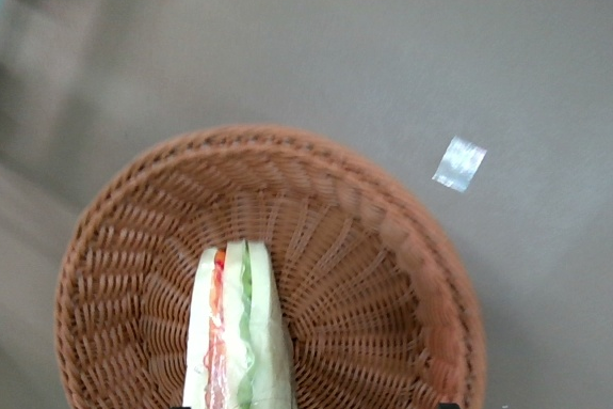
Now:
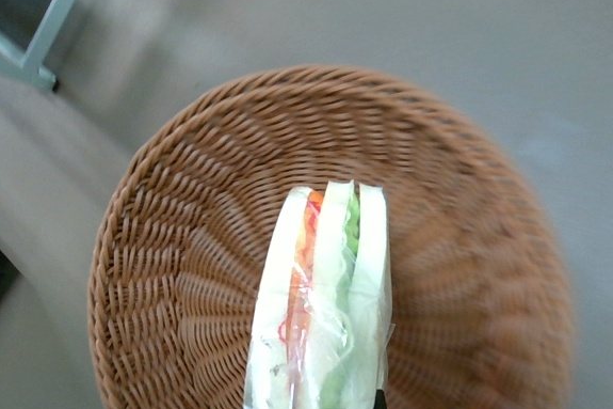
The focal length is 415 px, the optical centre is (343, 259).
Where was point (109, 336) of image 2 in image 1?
[84, 388]
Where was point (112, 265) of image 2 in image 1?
[75, 323]
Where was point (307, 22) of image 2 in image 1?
[224, 65]
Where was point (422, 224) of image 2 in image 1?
[355, 250]
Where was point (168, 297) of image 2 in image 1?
[135, 339]
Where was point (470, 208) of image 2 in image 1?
[393, 237]
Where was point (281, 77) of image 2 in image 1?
[205, 138]
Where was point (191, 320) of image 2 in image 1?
[160, 358]
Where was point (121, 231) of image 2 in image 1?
[77, 292]
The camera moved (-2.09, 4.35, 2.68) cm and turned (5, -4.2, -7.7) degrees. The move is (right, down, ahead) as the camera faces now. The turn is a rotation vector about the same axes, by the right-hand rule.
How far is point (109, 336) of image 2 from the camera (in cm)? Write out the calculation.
Same point in image 1: (84, 388)
Lens distortion: small
Corrected for the turn = (84, 388) rotated by (-5, 4.2, 7.7) degrees = (101, 388)
Shift in y = 388 - 336 = 52 px
Pixels from centre = 388 - 259 = 129 px
Depth = (focal length * move down - pixels from centre * move ahead) / shift = (415 * 4.35 - 129 * 2.68) / 52 = (1805.25 - 345.72) / 52 = 1459.53 / 52 = 28.1 cm
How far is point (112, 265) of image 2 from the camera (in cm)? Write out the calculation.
Same point in image 1: (75, 323)
Lens distortion: small
Corrected for the turn = (75, 323) rotated by (-5, 4.2, 7.7) degrees = (105, 323)
Shift in y = 323 - 265 = 58 px
Pixels from centre = 323 - 259 = 64 px
Depth = (focal length * move down - pixels from centre * move ahead) / shift = (415 * 4.35 - 64 * 2.68) / 58 = (1805.25 - 171.52) / 58 = 1633.73 / 58 = 28.2 cm
